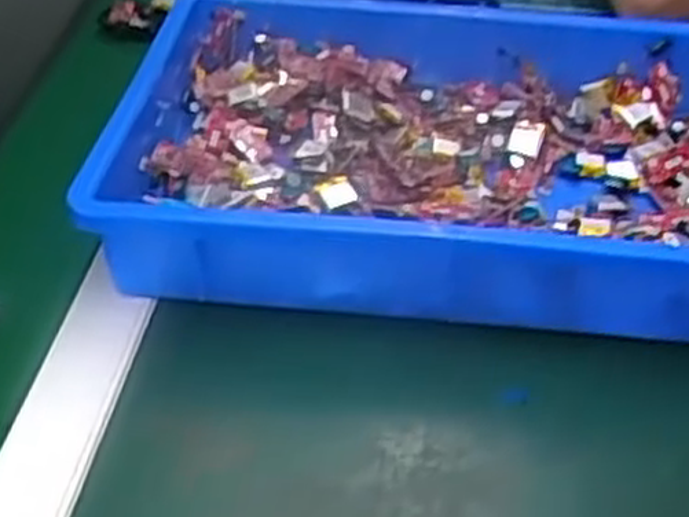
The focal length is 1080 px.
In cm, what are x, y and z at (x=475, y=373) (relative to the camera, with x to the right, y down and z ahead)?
(6.3, 5.5, 51.6)

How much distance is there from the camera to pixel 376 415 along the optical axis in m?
0.500

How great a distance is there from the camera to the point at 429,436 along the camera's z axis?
482mm

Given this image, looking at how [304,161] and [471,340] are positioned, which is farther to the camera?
[304,161]

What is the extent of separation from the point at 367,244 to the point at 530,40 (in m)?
0.237

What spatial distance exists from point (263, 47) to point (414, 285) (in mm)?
223

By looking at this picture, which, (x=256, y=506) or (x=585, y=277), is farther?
(x=585, y=277)

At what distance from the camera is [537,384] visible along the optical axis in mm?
509

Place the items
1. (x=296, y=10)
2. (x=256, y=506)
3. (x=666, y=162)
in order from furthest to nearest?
(x=296, y=10), (x=666, y=162), (x=256, y=506)

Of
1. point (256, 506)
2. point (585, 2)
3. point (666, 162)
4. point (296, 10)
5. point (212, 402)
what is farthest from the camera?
point (585, 2)

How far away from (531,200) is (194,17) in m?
0.245

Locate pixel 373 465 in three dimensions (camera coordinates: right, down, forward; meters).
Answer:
(0.013, 0.091, 0.471)

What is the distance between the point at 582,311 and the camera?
0.526m

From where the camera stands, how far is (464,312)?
535mm

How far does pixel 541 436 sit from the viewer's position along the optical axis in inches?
19.23

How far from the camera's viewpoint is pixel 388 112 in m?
0.665

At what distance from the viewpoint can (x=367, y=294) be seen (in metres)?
0.533

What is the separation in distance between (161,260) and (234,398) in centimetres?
7.5

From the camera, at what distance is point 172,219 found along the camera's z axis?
50.4 centimetres

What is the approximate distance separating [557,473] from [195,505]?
15.8 centimetres

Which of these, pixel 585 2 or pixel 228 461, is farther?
pixel 585 2

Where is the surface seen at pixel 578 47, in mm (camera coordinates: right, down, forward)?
(145, -130, 672)

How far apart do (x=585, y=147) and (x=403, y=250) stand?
0.199 m
